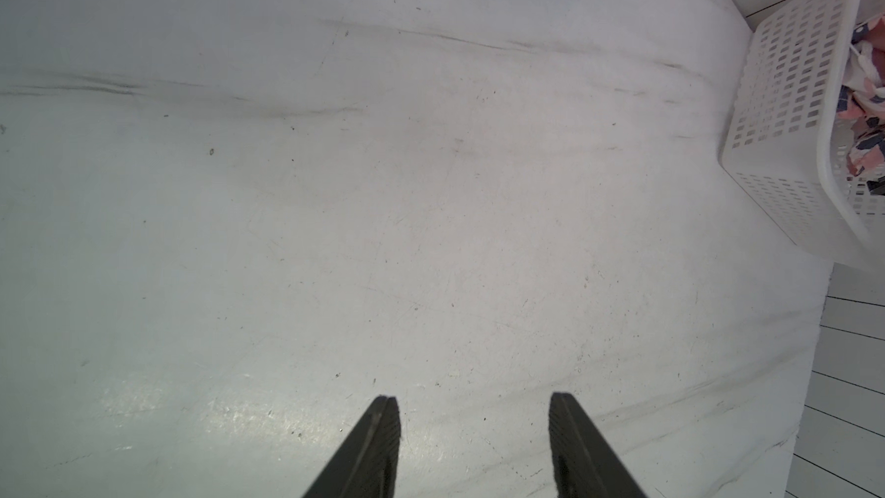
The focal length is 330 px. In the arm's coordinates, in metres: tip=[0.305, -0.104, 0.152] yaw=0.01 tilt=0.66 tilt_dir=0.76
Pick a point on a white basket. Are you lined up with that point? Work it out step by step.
White basket: pixel (786, 146)
Going straight down, the gripper lands at: (350, 292)
Gap right in the picture: about 0.387 m
Gap up in the picture: about 0.103 m
Picture right, in the arm's axes = (cos(yaw), sin(yaw)) = (cos(0.01), sin(0.01)) = (1.000, 0.010)
Picture up, in the arm's axes = (-sin(yaw), cos(yaw)) = (-0.010, 1.000)
Move = gap right * picture right + gap up * picture up = 0.387 * (1.000, 0.010) + 0.103 * (-0.010, 1.000) = (0.386, 0.107) m
Goal = tip + move = (0.305, -0.104) + (0.386, 0.107) = (0.691, 0.003) m
Length of the move = sqrt(0.386^2 + 0.107^2) = 0.401 m
Lined up (within 0.02 m)? 0.401 >= 0.02, so no
